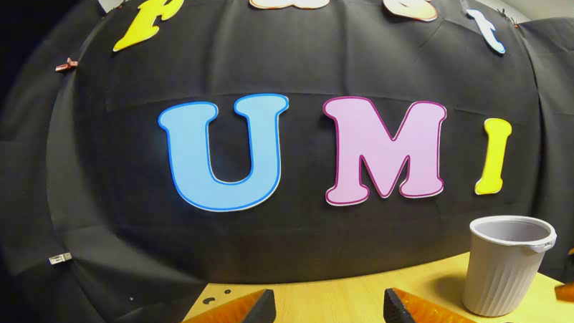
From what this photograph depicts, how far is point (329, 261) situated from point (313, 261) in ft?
0.143

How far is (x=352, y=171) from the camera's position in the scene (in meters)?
0.509

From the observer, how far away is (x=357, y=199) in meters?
0.519

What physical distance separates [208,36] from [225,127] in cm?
27.6

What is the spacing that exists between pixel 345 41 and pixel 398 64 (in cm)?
14.4

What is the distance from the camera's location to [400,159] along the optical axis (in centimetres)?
50.3

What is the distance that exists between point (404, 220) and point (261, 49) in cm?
61.3

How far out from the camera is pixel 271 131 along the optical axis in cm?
49.3

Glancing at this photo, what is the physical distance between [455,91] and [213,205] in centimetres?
71.8

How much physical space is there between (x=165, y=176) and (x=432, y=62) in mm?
757

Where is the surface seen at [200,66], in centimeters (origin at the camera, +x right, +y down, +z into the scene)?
(-21.3, -25.6, 47.6)

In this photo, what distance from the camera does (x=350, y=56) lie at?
47.7 centimetres

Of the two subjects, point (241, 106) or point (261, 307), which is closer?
point (261, 307)

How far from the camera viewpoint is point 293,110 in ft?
1.617

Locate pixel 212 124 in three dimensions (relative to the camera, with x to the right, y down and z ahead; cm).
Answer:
(-16.9, -9.5, 49.3)

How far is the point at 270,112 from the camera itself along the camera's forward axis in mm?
488

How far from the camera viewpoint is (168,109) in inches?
19.07

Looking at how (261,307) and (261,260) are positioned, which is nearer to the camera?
(261,307)

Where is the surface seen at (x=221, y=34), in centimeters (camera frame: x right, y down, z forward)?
(-17.8, -35.8, 47.0)

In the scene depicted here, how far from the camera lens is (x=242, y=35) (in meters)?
0.471
